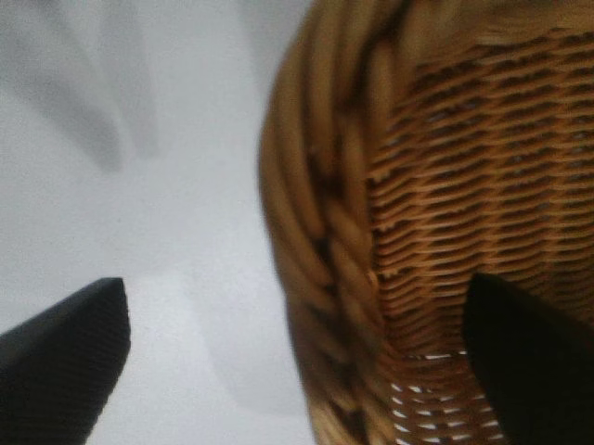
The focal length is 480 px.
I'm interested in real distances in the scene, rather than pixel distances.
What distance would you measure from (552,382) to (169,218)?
126 mm

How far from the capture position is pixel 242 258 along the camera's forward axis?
18.1 centimetres

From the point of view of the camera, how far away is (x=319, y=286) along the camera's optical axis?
0.247ft

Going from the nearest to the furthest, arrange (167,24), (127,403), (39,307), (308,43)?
(308,43) → (167,24) → (39,307) → (127,403)

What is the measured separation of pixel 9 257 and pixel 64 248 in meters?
0.018

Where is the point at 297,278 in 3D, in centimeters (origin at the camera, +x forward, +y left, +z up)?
(7.5, 0.1, -1.1)

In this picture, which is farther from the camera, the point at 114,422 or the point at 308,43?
the point at 114,422

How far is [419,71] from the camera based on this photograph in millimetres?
144

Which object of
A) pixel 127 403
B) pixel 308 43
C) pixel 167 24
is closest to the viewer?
pixel 308 43

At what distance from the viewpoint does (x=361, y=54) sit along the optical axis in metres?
0.064

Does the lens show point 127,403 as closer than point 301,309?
No

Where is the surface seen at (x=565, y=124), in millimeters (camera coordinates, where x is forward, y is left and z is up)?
(161, -88, 28)

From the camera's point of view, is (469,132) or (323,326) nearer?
(323,326)

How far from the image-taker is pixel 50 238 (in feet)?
0.537

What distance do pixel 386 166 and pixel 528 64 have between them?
0.174 feet

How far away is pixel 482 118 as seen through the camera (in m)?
0.154

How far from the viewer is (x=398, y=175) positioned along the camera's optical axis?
15.5 centimetres

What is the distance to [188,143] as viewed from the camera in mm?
159

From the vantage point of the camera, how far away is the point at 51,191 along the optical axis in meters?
0.157

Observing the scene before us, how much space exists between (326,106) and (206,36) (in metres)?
0.095

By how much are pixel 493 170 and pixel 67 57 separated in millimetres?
139

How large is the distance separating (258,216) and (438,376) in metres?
0.096

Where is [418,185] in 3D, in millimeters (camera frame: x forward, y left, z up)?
(158, -38, 8)
